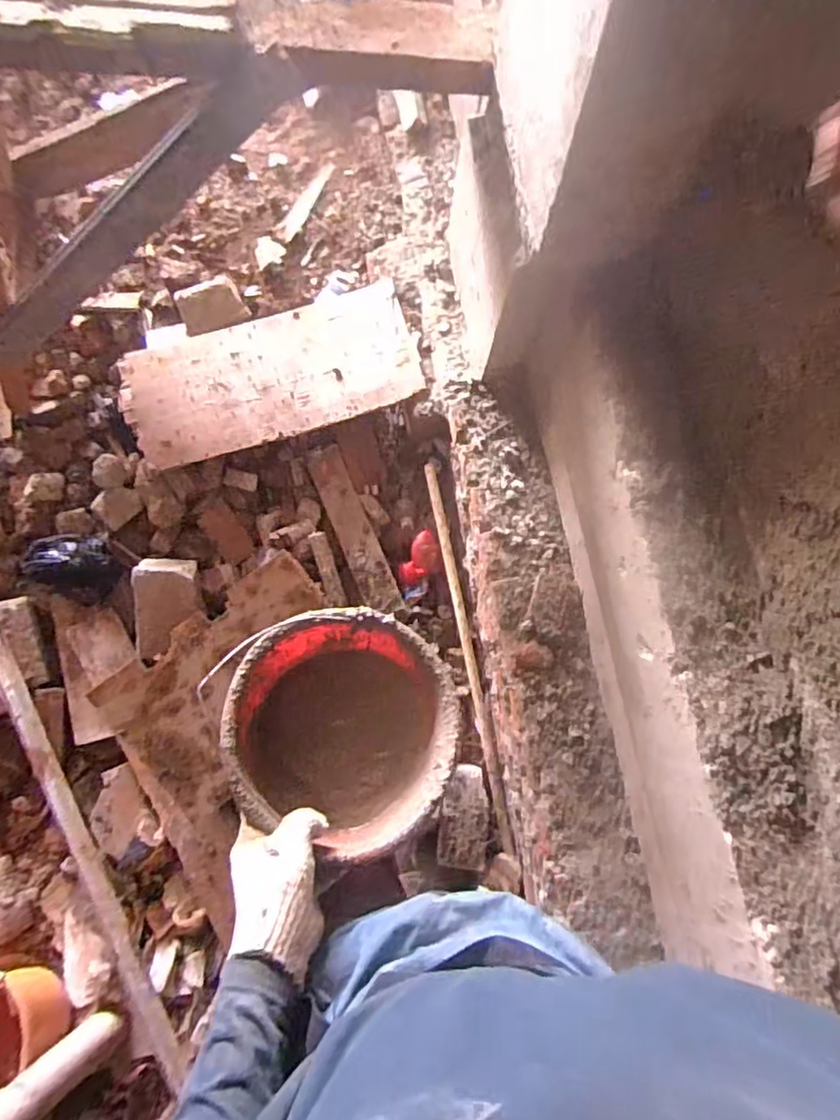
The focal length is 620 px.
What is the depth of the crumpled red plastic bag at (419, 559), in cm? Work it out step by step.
Endpoints: (432, 531), (405, 588)
Physical size ≈ 14.1 cm
Size in the image = √((432 − 405)² + (588 − 531)²) = 63 px
Distance from the camera = focal length × physical size / size in the image = 620 × 14.1 / 63 = 138.8 cm
